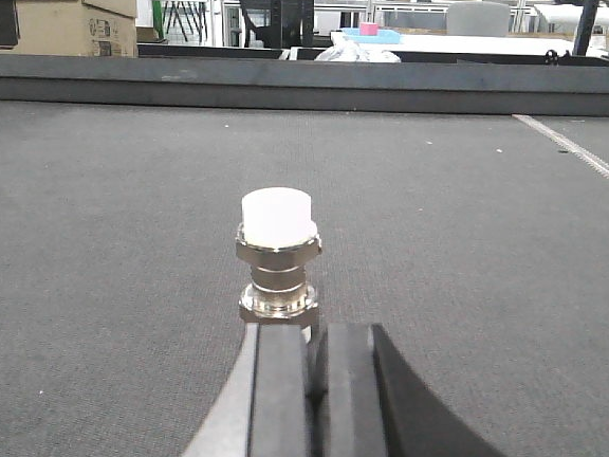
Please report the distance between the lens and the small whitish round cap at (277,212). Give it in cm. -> 28 cm
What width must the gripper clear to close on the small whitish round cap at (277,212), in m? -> 0.04 m
